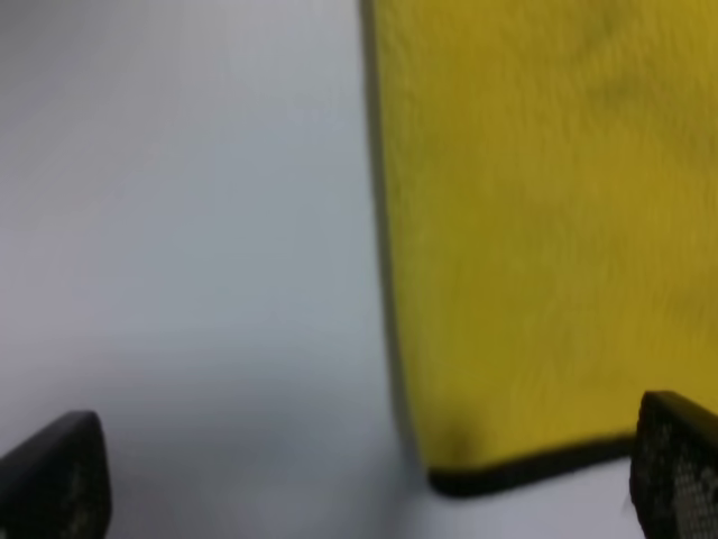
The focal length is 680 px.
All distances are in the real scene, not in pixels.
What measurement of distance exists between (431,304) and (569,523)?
9.4 centimetres

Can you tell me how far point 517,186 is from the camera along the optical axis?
185 millimetres

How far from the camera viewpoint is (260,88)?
163 mm

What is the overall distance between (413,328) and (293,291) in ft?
0.116

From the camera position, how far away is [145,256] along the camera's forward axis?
17.1cm

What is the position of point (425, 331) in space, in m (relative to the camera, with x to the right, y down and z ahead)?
(0.018, 0.017, 0.190)

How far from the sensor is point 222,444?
19.1cm

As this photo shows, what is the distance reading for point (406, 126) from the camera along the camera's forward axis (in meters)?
0.172

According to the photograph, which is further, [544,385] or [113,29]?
[544,385]

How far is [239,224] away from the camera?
0.565 feet

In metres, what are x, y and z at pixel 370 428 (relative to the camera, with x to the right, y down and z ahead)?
(0.003, 0.046, 0.199)

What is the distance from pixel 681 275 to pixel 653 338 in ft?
0.067

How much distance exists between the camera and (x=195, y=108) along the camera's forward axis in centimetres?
16.2

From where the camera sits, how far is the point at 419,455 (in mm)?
205

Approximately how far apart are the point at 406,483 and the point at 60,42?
150 mm

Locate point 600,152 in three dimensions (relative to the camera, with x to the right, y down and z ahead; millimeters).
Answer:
(66, -33, 189)

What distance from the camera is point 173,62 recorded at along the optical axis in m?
0.158

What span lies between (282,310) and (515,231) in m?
0.067

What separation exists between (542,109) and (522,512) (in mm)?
125
